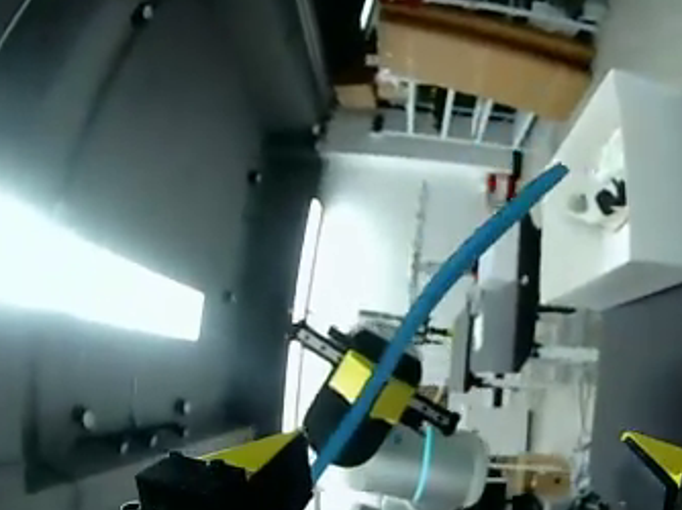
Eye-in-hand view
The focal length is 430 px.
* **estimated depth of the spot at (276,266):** 5.40 metres
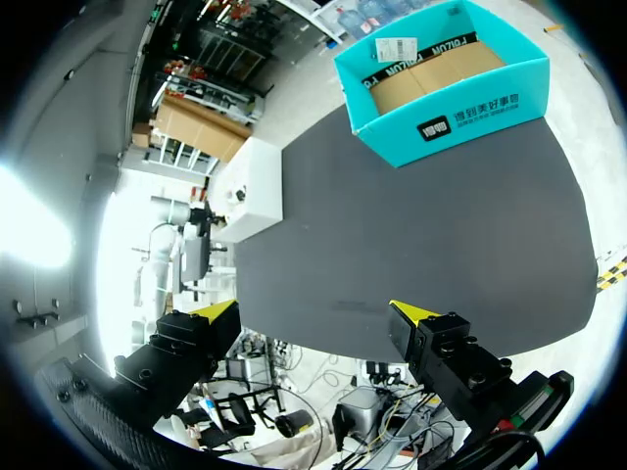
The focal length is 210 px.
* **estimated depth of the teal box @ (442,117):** 0.25 metres
